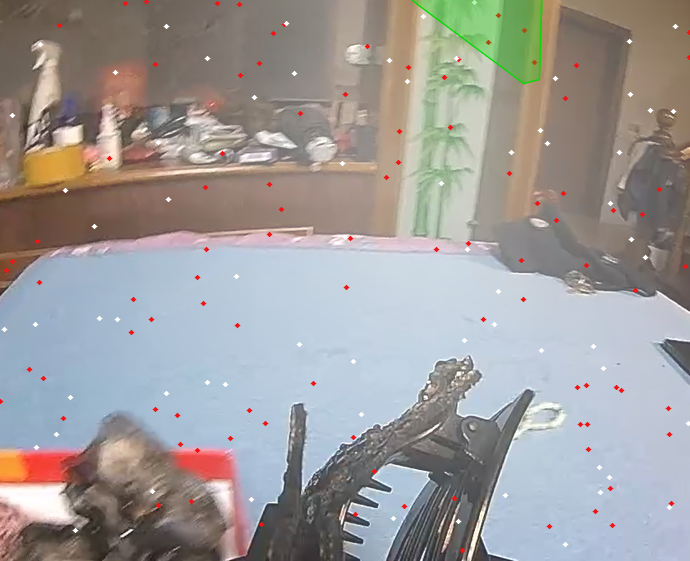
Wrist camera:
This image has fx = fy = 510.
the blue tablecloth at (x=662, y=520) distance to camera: 25.0 cm
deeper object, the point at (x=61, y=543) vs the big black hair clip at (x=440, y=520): the point at (x=61, y=543)
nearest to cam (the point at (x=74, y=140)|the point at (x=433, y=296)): the point at (x=433, y=296)
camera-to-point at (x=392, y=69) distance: 79.4 cm
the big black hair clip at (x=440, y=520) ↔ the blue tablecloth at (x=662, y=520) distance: 25.6 cm
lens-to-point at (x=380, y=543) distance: 23.6 cm
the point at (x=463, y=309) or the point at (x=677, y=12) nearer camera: the point at (x=463, y=309)
